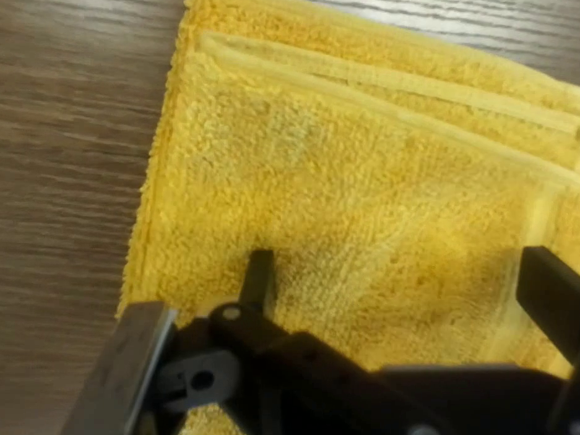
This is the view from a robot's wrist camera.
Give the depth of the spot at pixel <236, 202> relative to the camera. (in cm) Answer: 15.8 centimeters.
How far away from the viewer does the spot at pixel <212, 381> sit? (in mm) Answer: 107 millimeters.
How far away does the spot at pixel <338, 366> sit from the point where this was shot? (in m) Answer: 0.088 meters.
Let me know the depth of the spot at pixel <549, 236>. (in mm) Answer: 162 millimeters.
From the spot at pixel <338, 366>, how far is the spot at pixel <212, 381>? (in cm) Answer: 3.4 centimeters.
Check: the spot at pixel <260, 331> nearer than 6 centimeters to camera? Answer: No.
